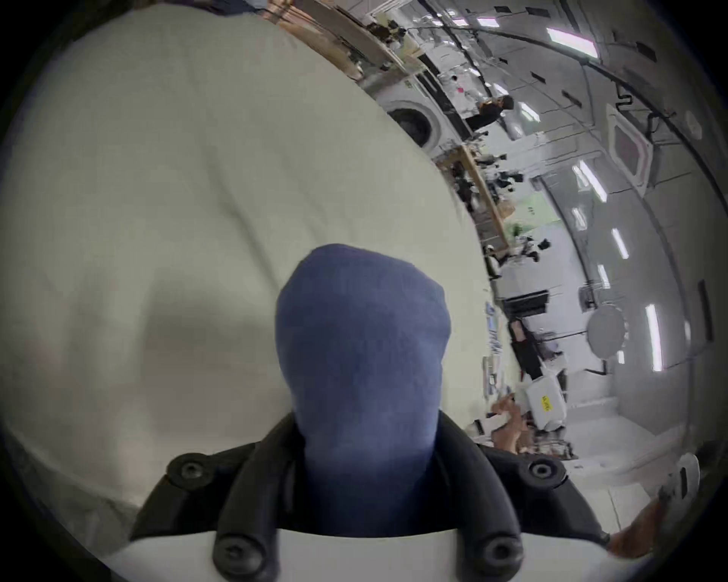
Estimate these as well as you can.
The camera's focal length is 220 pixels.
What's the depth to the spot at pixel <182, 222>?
About 0.149 m.
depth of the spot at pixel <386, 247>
About 0.396 m.
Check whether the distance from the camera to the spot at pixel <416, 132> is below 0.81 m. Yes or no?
No.
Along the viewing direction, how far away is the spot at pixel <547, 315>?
About 4.326 m.
